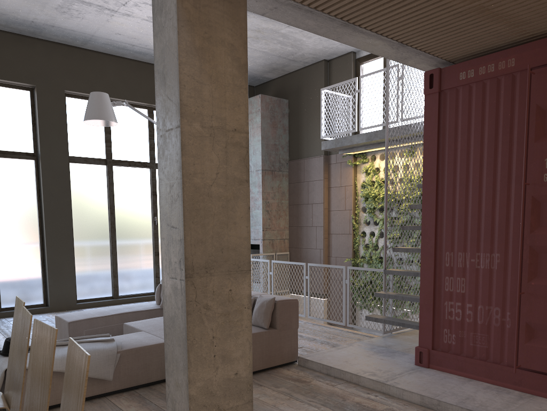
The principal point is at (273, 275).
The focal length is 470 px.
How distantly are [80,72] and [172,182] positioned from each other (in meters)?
7.66

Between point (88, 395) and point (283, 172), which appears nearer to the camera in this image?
point (88, 395)

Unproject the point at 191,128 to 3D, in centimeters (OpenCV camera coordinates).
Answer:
(-52, -93, 294)

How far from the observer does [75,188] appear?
946 cm

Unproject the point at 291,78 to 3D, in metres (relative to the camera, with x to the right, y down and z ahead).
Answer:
(0.42, -4.51, 10.72)

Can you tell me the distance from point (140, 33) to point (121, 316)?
5.33 metres

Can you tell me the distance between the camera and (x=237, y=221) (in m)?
3.22

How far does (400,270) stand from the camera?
6.22 m

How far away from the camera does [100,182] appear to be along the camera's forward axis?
32.0 feet

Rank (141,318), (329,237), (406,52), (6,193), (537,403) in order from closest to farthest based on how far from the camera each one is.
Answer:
(537,403) < (406,52) < (141,318) < (6,193) < (329,237)

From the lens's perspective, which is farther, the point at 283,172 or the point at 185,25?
the point at 283,172

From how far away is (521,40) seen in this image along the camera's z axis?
13.6 feet

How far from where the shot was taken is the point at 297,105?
34.9 ft

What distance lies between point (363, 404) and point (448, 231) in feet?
6.41

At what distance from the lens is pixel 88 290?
9783 mm

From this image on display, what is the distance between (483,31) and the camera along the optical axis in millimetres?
3979

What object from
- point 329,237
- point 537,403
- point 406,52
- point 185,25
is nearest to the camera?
point 185,25

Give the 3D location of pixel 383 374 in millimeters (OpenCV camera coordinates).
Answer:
(1140, 1018, 4842)

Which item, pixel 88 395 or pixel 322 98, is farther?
pixel 322 98

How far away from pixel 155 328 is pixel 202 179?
2.95m

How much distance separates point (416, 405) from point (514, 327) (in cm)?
116

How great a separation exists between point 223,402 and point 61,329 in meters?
4.04

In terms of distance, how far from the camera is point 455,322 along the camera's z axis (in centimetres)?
480
